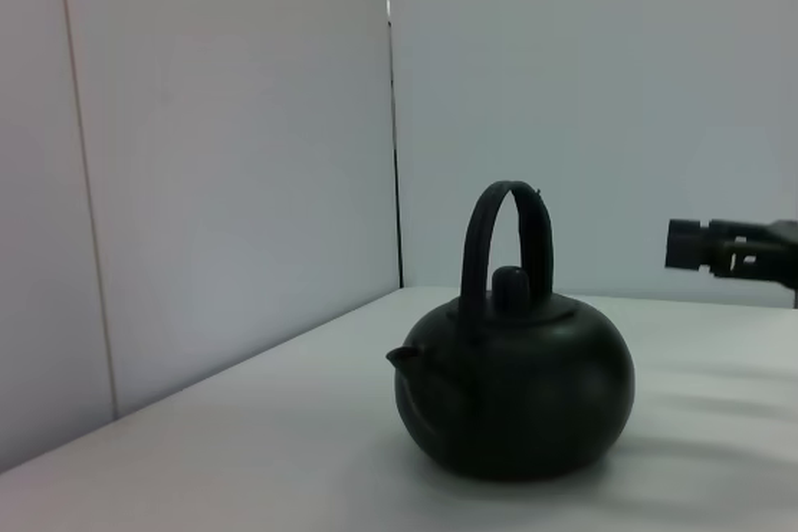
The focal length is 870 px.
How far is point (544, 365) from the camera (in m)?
0.450
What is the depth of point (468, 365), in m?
0.447
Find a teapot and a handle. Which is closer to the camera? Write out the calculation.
Teapot: at (514, 374), depth ~ 44.6 cm
Handle: at (537, 250), depth ~ 51.3 cm
Compare the depths: 44.6 < 51.3
Answer: teapot
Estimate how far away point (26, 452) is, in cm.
55.1
